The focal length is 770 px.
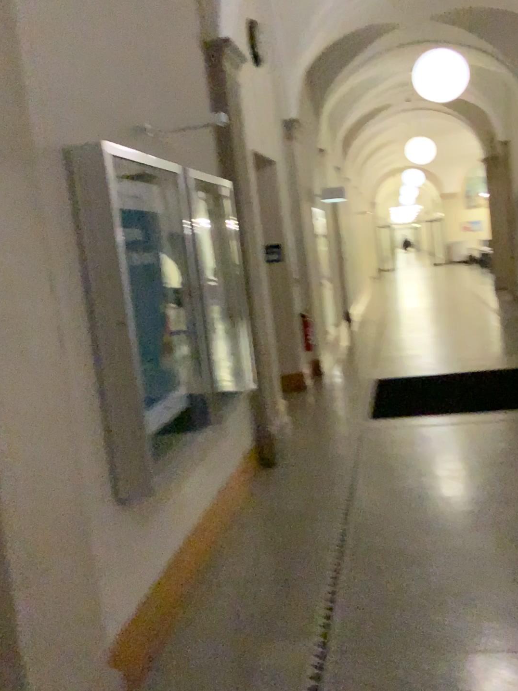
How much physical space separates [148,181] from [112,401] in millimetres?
1245

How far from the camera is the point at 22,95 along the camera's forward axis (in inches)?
101

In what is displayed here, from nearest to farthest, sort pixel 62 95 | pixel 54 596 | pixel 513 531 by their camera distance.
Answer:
1. pixel 54 596
2. pixel 62 95
3. pixel 513 531

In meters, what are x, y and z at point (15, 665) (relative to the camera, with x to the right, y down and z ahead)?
(-0.70, 0.91, 2.23)

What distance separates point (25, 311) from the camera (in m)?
2.41

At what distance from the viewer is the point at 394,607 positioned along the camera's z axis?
138 inches

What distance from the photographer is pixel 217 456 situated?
494 centimetres

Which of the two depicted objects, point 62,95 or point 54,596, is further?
point 62,95

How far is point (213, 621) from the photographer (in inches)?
141

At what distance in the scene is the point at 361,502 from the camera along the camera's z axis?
4876mm

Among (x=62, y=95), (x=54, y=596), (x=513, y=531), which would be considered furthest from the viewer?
(x=513, y=531)

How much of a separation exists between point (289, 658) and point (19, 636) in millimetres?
1347

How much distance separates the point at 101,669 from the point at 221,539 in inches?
75.7

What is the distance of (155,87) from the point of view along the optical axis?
173 inches

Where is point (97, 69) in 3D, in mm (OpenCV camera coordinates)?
(-752, -1289, 3527)

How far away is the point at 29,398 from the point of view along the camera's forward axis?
7.84 feet

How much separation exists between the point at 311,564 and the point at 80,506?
5.62ft

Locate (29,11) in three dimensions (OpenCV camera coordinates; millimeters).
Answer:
(-853, -1239, 2795)

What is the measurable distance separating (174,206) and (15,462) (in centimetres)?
218

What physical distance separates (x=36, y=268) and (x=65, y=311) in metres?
0.44

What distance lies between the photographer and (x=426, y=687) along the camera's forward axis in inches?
114

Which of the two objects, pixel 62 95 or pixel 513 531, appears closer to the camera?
pixel 62 95
